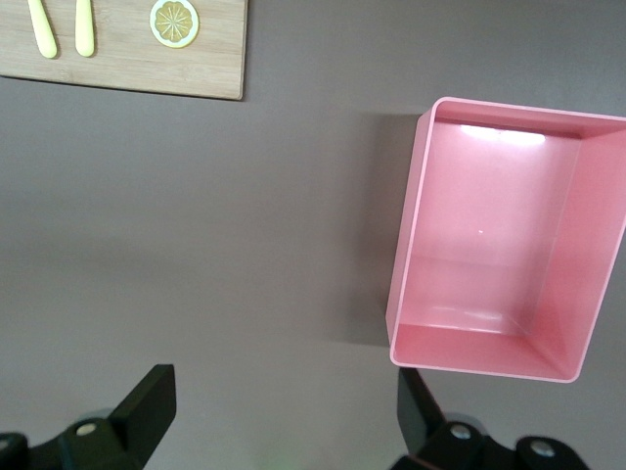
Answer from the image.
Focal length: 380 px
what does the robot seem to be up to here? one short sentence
The gripper is open over a grey surface, possibly about to move something to or from the pink bin.
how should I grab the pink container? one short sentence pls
Pinch one of its thin walls at the rim with light force so it doesn't flex or tip.
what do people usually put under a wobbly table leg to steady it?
Folded paper or a shim
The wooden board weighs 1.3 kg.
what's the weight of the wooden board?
1.3 kg
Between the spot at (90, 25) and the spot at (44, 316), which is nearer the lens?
spot at (90, 25)
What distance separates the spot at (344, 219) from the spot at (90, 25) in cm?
40.3
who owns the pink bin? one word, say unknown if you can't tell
Unknown
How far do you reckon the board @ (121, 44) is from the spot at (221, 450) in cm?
62.7
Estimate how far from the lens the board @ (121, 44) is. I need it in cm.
47.2
